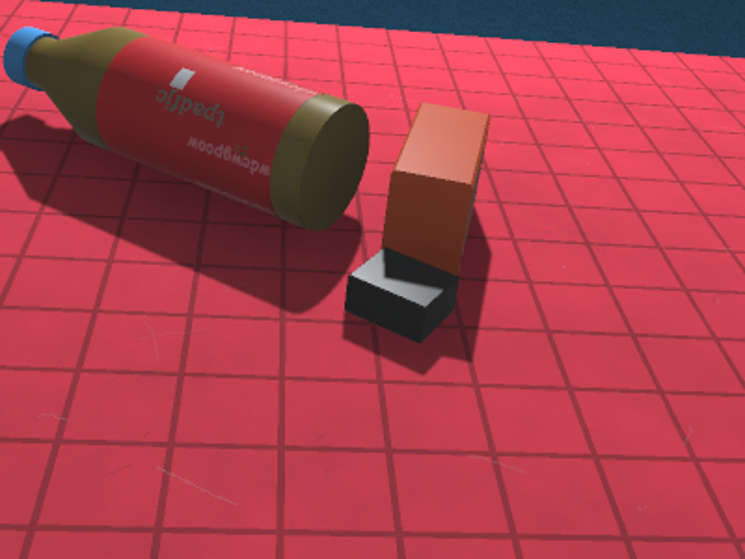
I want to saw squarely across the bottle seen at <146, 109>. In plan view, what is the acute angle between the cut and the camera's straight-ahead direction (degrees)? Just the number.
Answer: 30
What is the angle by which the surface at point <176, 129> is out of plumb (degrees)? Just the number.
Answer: 14
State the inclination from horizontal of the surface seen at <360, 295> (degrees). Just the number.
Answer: 90
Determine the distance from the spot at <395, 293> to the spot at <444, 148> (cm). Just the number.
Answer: 7.7
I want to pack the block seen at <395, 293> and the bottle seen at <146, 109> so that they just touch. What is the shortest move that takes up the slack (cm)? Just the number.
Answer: 4.0
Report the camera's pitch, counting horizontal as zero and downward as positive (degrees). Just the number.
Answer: 33
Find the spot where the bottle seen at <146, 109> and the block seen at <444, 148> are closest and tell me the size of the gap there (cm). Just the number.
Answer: 1.9
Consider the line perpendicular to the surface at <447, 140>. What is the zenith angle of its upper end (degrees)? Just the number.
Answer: 0
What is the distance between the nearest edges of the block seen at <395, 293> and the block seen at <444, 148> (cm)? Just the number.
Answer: 0.7
